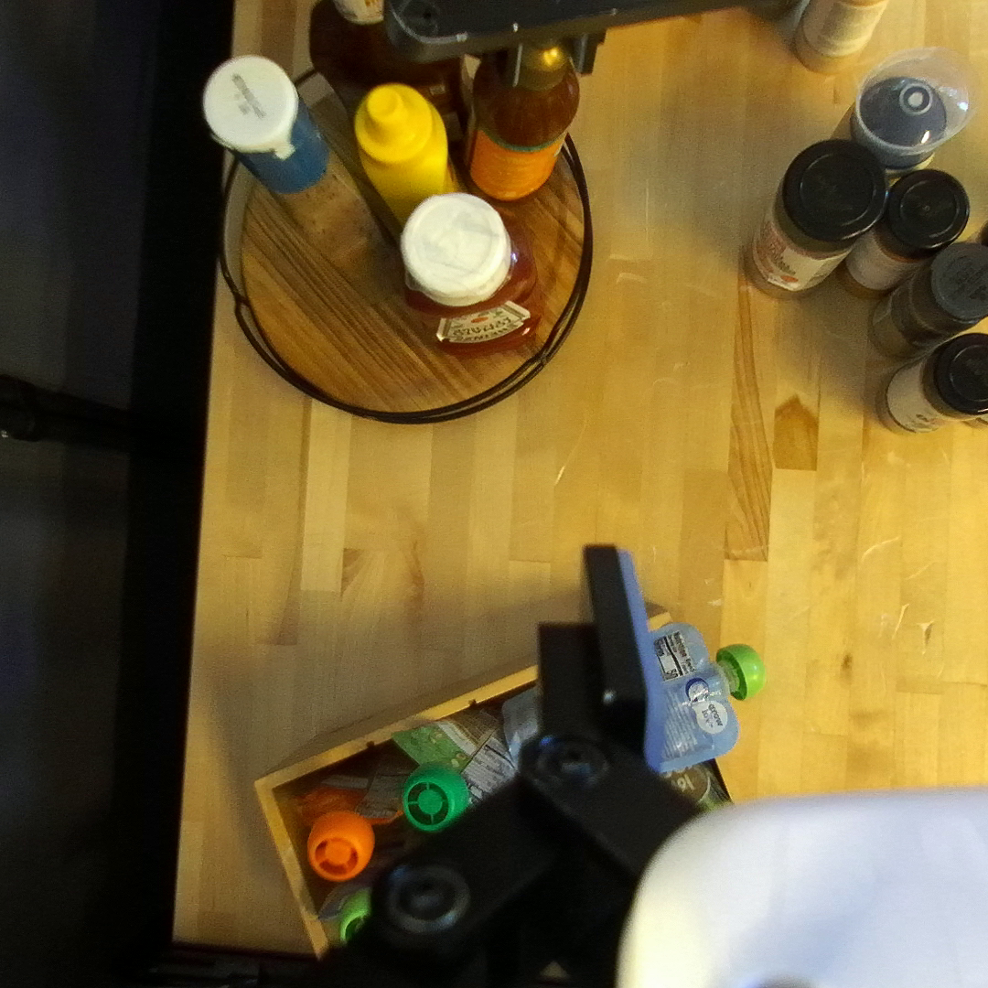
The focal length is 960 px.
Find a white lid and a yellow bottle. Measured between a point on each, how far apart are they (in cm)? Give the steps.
White lid: at (455, 231), depth ≈ 47.4 cm
Yellow bottle: at (400, 128), depth ≈ 48.1 cm
Gap in the image plane ≈ 6.1 cm
Depth gap = 48.1 − 47.4 = 0.7 cm
Distance = √(gap in the image plane² + depth gap²) = √(6.1² + 0.7²) = 6.1 cm
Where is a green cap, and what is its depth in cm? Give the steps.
Location: (436, 794)
Edge pixels: (409, 820), (457, 772)
Apparent span = √((457 − 409)² + (820 − 772)²) = 68 px
Real span ≈ 3.3 cm
Depth = focal length × real span ÷ apparent span = 960 × 3.3 ÷ 68 = 46.6 cm
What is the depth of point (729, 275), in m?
0.635
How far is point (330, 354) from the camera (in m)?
0.632
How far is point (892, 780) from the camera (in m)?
0.615
